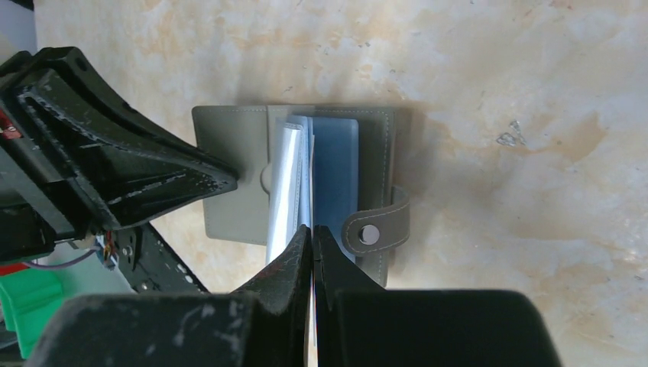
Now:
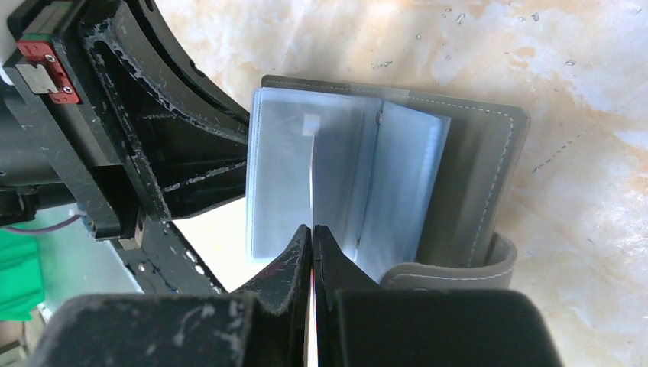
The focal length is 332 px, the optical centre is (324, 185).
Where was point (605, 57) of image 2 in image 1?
[409, 65]
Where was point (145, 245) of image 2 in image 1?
[146, 265]
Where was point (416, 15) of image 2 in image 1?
[300, 52]
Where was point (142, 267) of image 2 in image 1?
[144, 286]
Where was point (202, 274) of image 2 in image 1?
[191, 282]
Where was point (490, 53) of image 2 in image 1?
[347, 72]
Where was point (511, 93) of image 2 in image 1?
[364, 97]
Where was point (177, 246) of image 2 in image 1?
[171, 262]
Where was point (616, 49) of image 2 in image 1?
[413, 58]
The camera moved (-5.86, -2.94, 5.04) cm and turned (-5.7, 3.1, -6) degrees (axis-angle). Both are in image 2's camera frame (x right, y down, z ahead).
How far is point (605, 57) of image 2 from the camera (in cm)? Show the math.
In image 1: (409, 65)
Lens distortion: small
Corrected for the turn = (409, 65) rotated by (5.7, -3.1, 6) degrees = (407, 37)
Disparity in x = 407 - 605 = -198 px
Pixels from centre = 407 - 324 = 83 px
Depth = (focal length * move right - pixels from centre * move ahead) / disparity = (332 * (-5.86) - 83 * 5.04) / (-198) = (-1945.52 - 418.32) / (-198) = -2363.84 / (-198) = 11.9 cm
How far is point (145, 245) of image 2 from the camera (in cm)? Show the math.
In image 1: (146, 265)
Lens distortion: small
Corrected for the turn = (146, 265) rotated by (5.7, -3.1, 6) degrees = (119, 213)
Disparity in y = 213 - 245 = -32 px
Pixels from centre = 213 - 185 = 28 px
Depth = (focal length * move down - pixels from centre * move ahead) / disparity = (332 * (-2.94) - 28 * 5.04) / (-32) = (-976.08 - 141.12) / (-32) = -1117.2 / (-32) = 34.9 cm
